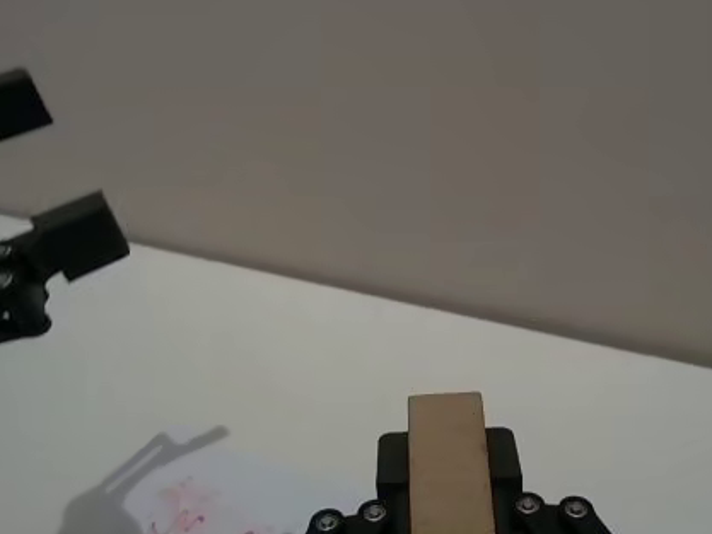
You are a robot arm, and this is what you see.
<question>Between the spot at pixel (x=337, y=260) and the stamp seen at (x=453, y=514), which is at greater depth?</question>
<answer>the spot at pixel (x=337, y=260)</answer>
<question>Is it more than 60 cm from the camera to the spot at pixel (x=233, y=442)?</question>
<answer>nope</answer>
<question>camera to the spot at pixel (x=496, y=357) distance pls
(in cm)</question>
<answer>37.4 cm</answer>
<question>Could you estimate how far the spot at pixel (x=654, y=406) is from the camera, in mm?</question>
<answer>324 mm</answer>
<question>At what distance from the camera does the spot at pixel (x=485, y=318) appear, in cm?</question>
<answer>41.4 cm</answer>
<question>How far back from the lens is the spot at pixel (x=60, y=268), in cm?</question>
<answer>17.9 cm</answer>
